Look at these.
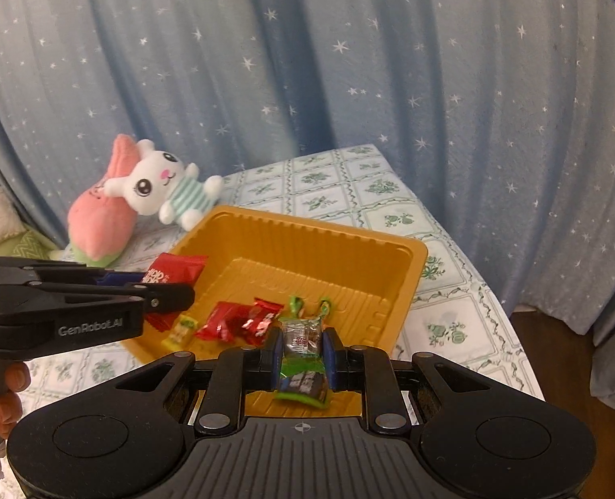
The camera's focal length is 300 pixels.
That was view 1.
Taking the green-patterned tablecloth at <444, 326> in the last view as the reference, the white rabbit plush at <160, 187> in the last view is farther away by one hundred seventy millimetres.
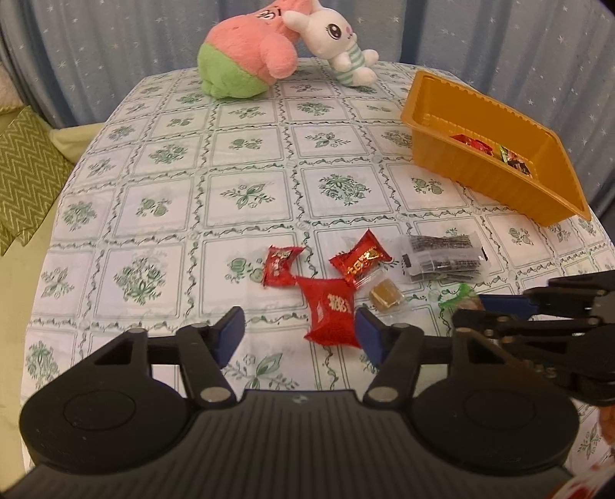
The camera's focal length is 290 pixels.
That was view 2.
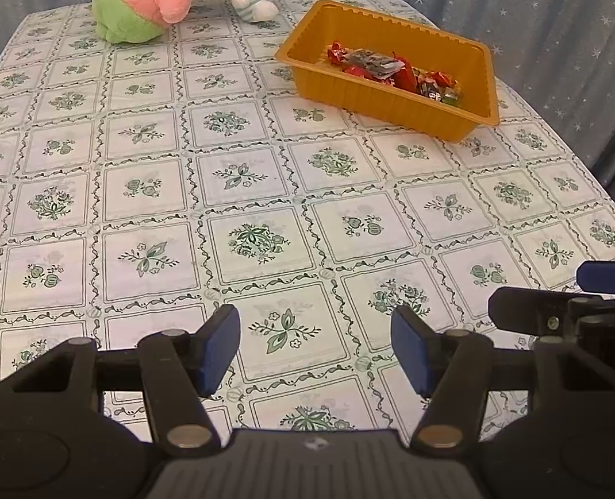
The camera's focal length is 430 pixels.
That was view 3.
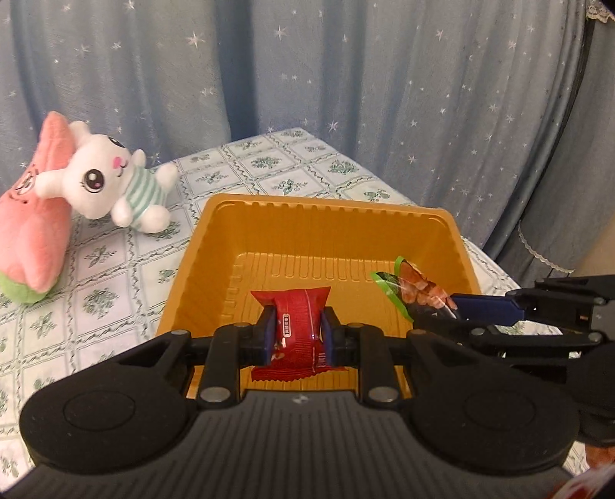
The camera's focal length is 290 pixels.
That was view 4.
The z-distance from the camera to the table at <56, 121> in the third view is four hundred forty-one millimetres.
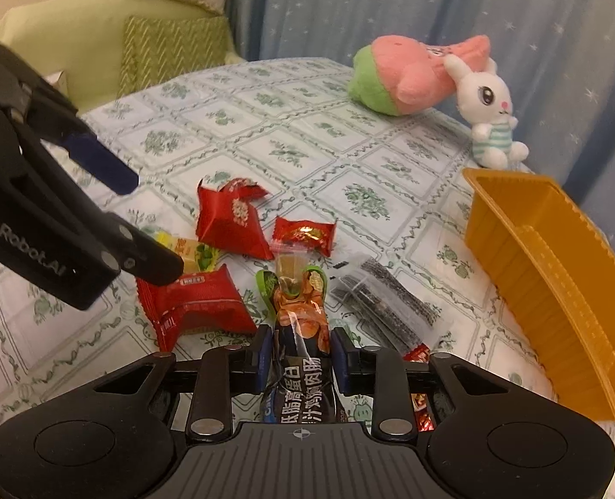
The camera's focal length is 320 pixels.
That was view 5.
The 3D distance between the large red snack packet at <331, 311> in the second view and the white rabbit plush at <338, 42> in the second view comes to four hundred twelve millimetres.
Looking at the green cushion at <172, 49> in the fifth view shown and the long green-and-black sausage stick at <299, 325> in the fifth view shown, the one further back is the green cushion.
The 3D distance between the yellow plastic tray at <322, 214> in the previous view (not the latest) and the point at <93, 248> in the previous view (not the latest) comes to three hundred twenty-three millimetres.
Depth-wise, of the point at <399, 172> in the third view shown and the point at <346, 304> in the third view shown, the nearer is the point at <346, 304> in the third view shown.
